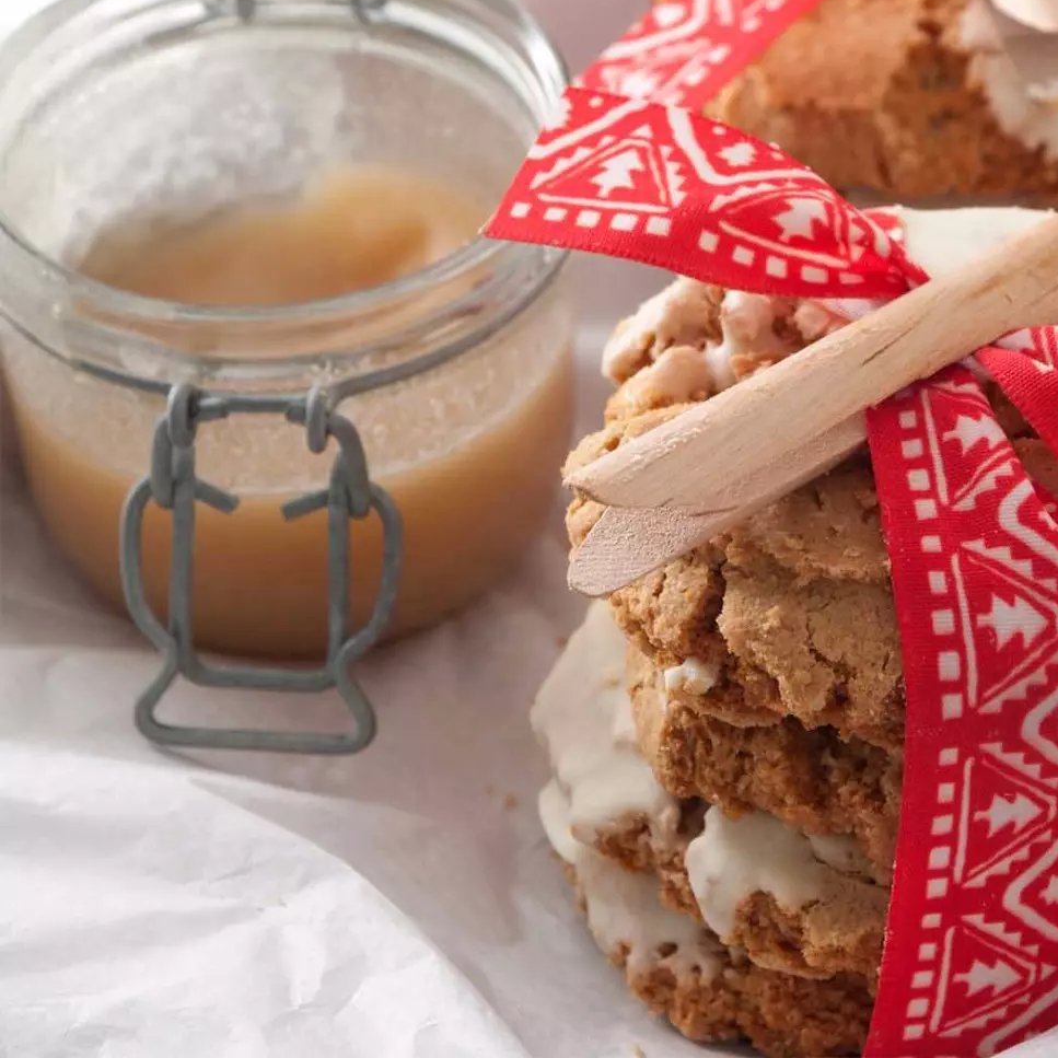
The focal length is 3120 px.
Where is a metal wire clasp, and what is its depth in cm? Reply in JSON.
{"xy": [177, 628], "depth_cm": 47.7}
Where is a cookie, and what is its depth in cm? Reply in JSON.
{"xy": [830, 871], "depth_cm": 42.4}
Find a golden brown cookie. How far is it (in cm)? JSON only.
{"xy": [950, 77], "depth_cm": 51.4}
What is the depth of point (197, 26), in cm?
54.5
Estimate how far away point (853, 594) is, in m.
0.40
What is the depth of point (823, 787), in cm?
41.5
